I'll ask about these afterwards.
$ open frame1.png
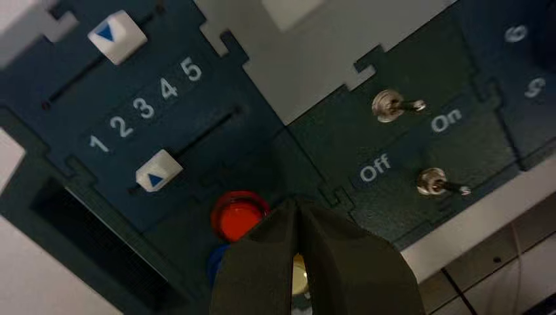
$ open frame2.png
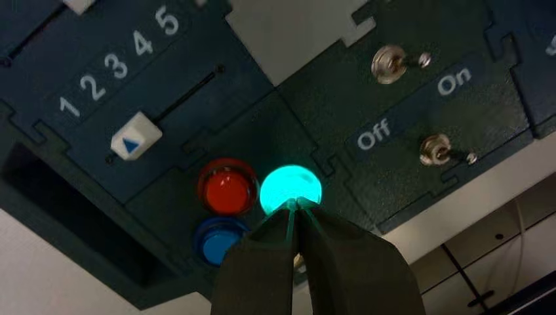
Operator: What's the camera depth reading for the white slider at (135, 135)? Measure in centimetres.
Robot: 12 cm.
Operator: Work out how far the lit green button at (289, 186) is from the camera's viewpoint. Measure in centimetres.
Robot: 15 cm.
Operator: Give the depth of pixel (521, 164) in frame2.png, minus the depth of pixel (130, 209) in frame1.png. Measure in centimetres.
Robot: 10 cm.
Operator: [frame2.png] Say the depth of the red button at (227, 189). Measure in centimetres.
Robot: 14 cm.
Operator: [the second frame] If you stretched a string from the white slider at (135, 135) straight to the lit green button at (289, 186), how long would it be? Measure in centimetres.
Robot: 8 cm.
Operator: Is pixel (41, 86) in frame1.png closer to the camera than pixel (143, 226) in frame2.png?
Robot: Yes.
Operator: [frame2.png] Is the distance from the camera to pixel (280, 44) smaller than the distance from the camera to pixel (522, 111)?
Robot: Yes.
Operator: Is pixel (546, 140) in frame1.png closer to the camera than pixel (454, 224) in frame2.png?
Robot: Yes.
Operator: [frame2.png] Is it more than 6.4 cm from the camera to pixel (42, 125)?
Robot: Yes.
